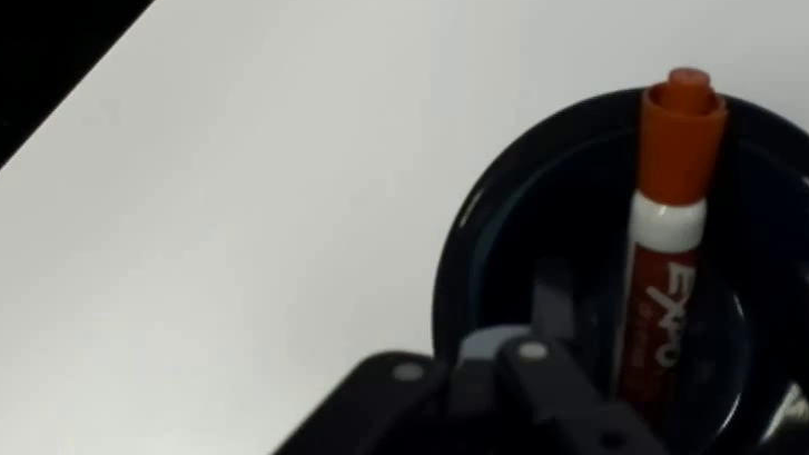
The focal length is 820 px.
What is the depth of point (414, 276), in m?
0.266
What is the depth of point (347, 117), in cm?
27.9
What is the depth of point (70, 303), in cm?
26.2
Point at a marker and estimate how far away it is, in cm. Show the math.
Pixel: (684, 110)
Edge pixels: (629, 238), (697, 250)
Size in pixels = sqrt((697 - 629)^2 + (250 - 238)^2) = 69 px
Physical size ≈ 1.5 cm
Distance = focal length * physical size / size in pixels = 820 * 1.5 / 69 = 17.8 cm
